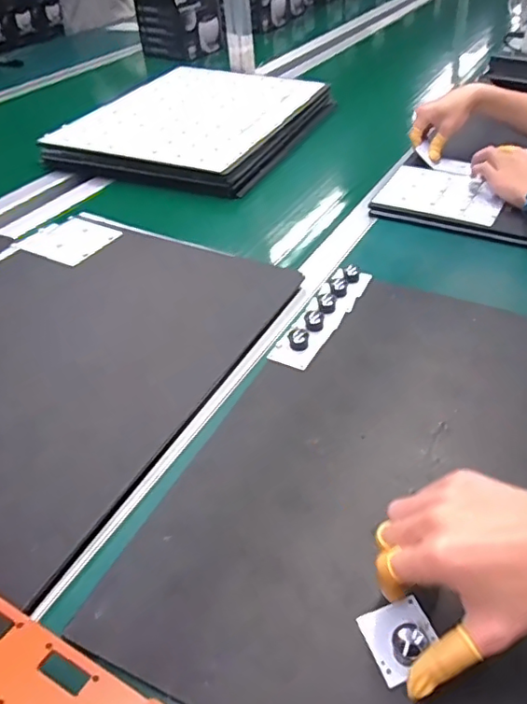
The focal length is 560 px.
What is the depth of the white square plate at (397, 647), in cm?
37.0
